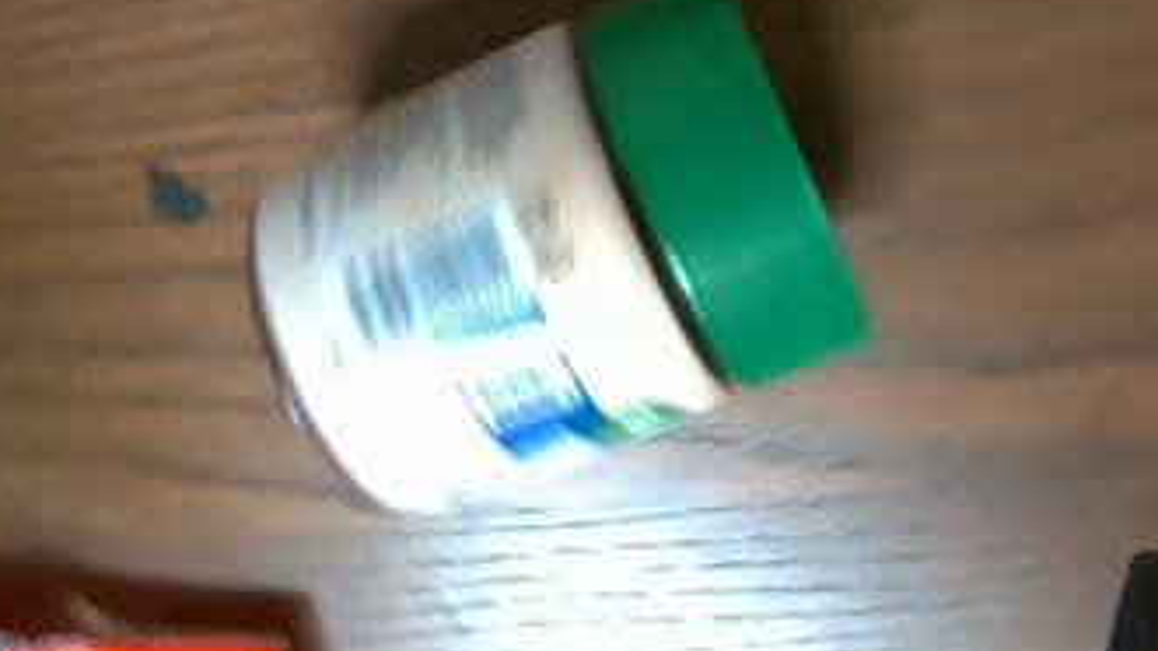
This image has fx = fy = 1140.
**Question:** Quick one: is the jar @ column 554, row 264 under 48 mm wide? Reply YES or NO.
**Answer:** NO.

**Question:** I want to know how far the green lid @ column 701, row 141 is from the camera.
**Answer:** 15 cm.

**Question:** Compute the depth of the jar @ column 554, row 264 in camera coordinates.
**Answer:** 16 cm.

